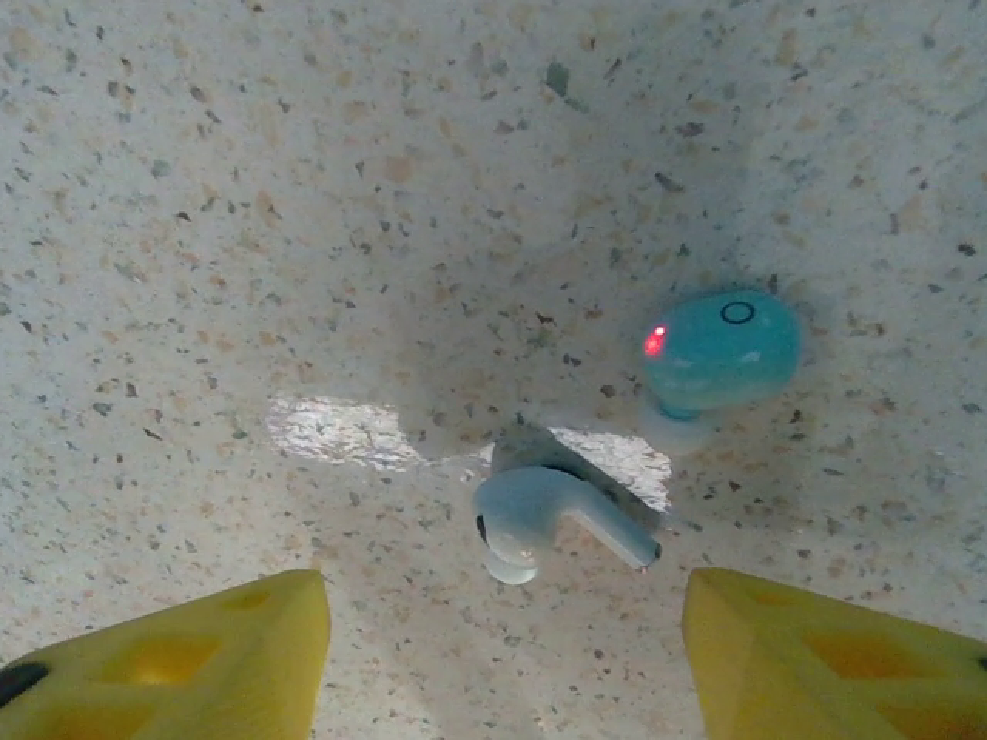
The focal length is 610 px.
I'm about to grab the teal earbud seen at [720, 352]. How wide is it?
About 2 cm across.
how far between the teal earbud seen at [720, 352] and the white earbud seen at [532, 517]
~4 cm
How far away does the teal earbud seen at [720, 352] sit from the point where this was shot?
Close to 8 cm.
